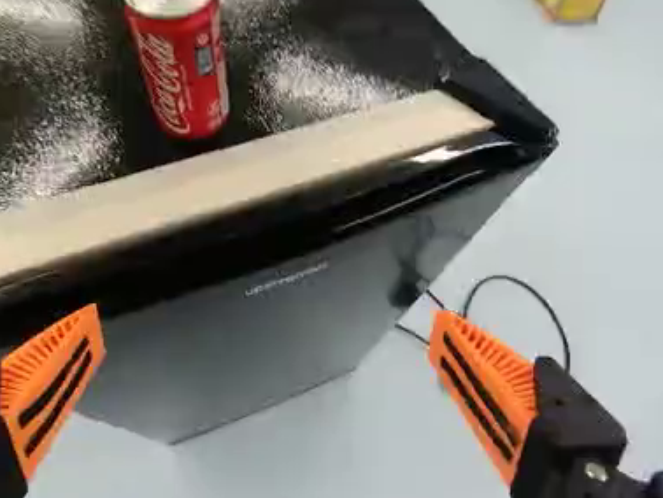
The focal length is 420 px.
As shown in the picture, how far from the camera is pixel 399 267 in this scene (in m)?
0.454

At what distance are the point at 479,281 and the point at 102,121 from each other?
1111 millimetres

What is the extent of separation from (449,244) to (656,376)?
1048 millimetres

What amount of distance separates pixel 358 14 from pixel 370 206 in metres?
0.217

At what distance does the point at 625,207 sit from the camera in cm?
144.7

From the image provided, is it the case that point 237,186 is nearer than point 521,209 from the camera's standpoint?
Yes

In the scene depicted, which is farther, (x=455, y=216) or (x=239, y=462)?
(x=239, y=462)

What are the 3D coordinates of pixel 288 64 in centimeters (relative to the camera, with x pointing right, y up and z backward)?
(-3.9, 16.7, -37.1)

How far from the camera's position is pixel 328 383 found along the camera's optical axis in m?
1.038

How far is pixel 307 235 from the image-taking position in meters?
0.314

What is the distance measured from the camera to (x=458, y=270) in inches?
49.04

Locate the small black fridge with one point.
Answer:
(248, 339)

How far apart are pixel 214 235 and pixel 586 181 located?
1.497 metres

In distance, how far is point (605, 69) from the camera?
5.816 feet

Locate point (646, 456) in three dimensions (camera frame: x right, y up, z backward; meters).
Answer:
(0.711, -0.475, -1.092)

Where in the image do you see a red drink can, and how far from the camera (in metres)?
(183, 64), 0.251 metres

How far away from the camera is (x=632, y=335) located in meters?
1.237

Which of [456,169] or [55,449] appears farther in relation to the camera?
[55,449]

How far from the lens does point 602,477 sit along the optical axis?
11.8 centimetres
